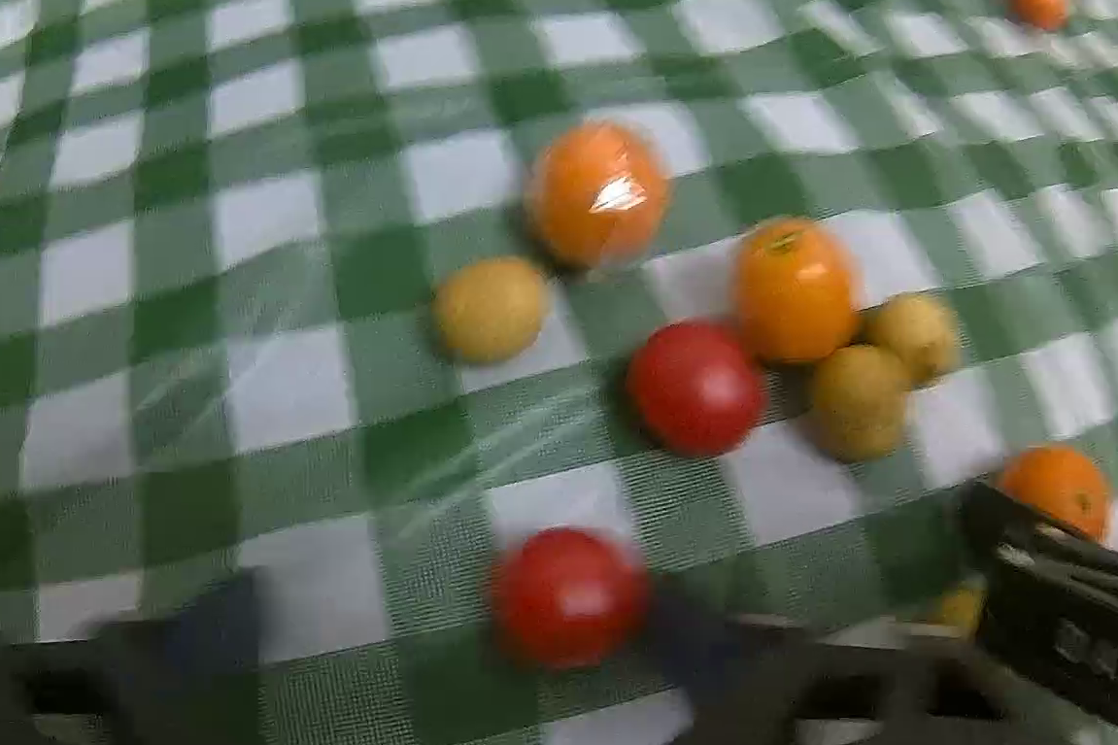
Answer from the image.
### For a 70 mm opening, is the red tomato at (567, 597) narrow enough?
yes

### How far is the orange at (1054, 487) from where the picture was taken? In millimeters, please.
137 mm

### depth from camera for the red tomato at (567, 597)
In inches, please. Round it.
6 in

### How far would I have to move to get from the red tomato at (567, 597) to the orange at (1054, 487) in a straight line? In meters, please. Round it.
0.13 m

